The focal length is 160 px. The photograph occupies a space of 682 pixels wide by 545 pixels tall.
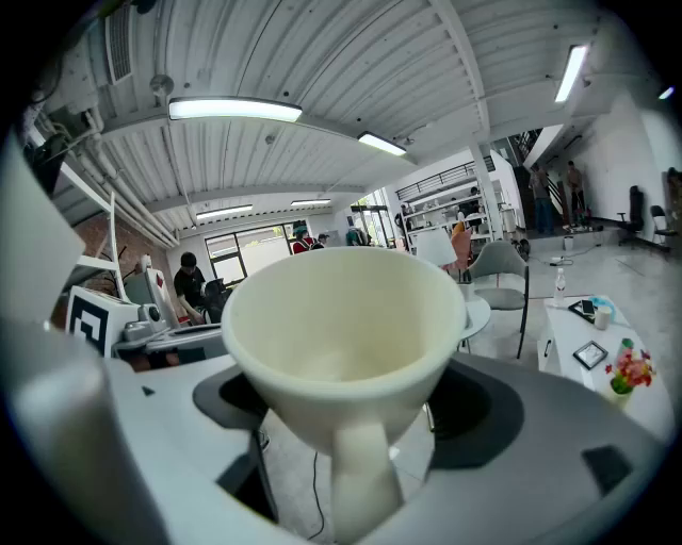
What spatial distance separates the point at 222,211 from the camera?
8.830ft

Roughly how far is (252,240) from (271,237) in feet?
2.049

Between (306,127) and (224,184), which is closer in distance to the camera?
(306,127)

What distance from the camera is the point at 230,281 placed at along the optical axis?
421.3 centimetres

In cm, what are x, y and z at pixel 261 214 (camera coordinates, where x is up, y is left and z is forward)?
(181.1, 267.7, 459.3)

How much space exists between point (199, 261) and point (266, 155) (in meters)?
3.490

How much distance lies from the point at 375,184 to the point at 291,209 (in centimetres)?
288.4

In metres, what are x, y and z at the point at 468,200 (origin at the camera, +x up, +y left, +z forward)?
(1.514, -2.599, 2.778)

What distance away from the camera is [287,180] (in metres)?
3.138

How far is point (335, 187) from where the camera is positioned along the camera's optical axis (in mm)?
4096

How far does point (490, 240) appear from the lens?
2.607 metres

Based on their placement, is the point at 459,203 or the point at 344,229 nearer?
the point at 459,203

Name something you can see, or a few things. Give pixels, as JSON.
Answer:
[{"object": "cup", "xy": [342, 319]}]

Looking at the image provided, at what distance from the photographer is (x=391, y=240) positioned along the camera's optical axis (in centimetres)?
539.7

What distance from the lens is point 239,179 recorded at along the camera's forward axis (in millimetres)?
2444

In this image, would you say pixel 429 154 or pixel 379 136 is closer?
pixel 379 136

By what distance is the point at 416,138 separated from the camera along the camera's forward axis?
2.540m

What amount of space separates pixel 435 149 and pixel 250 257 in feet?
19.299
